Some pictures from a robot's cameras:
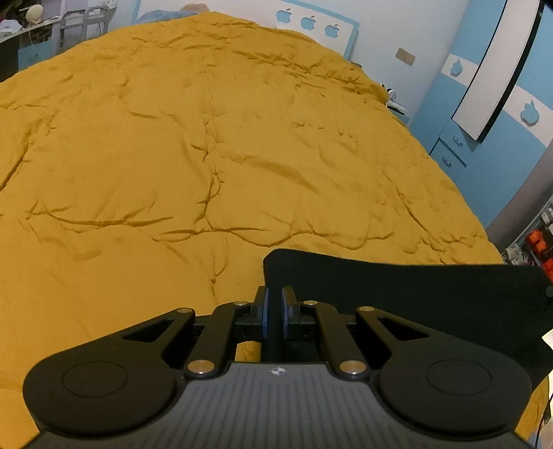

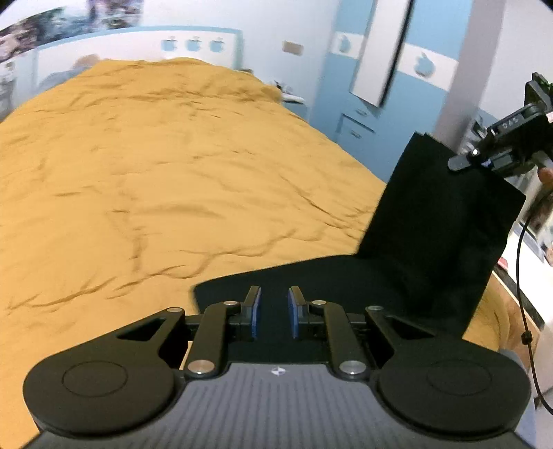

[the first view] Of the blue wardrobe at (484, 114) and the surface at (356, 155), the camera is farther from the blue wardrobe at (484, 114).
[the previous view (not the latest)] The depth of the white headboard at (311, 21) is 130.4 cm.
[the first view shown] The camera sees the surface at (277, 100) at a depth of 62.2 cm.
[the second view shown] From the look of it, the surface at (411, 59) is 119.2 cm from the camera.
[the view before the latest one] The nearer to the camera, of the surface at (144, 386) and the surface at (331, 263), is the surface at (144, 386).
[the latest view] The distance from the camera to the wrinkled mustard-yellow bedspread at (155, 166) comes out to 52.9 cm.
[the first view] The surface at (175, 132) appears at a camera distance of 38.4 cm.
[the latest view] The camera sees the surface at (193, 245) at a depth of 36.8 cm.
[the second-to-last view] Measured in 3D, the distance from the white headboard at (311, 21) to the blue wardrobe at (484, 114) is 129.9 cm.
